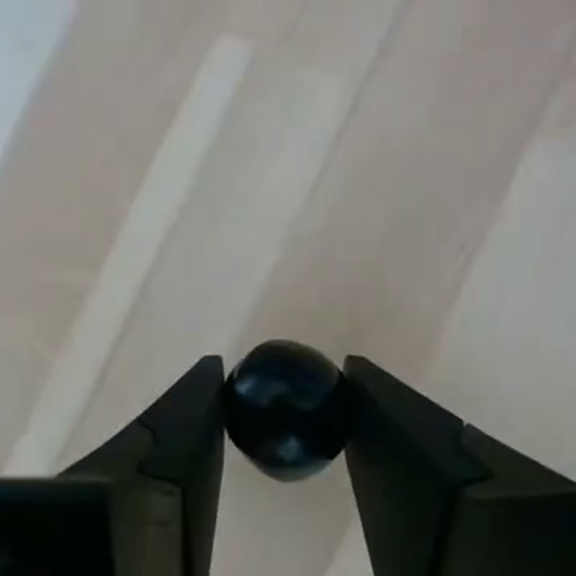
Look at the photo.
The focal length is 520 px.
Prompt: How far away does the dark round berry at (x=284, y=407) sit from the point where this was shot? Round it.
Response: 9cm

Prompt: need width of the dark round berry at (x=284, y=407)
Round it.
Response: 2cm

